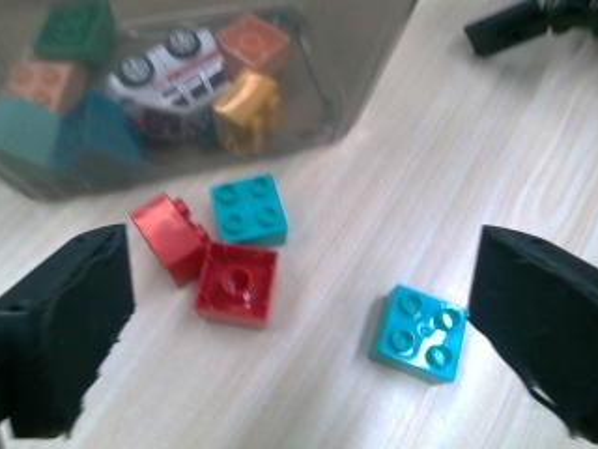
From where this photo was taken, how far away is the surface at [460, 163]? 237 mm
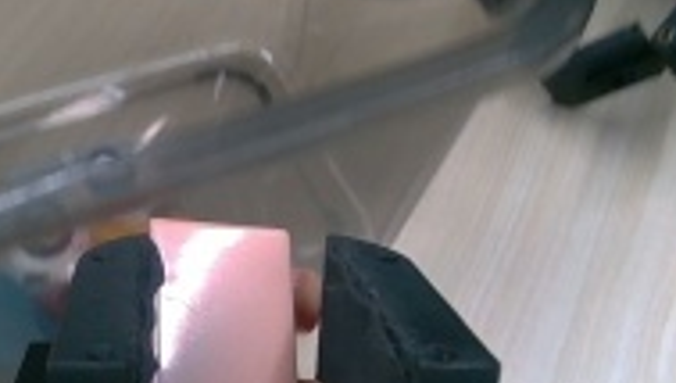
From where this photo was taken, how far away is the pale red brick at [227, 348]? 102 mm
